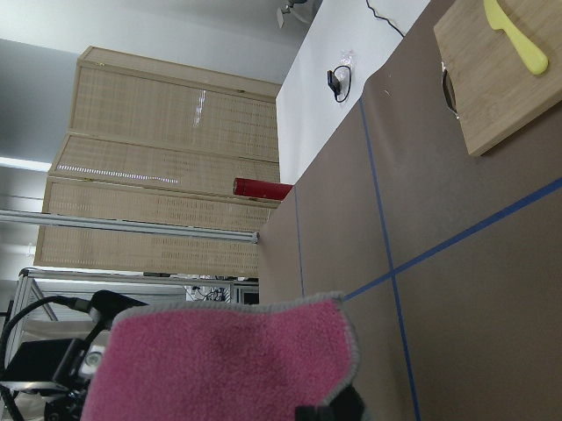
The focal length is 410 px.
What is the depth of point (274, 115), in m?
2.565
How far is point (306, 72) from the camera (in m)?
1.529
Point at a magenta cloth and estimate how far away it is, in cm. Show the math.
Position in the image: (204, 360)
Edges: (98, 369), (358, 355)
Size in pixels = sqrt((358 - 98)**2 + (369 - 355)**2) = 260 px
Real size ~ 12.0 cm
Depth = focal length * real size / size in pixels = 410 * 12.0 / 260 = 18.9 cm
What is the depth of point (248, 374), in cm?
18.5
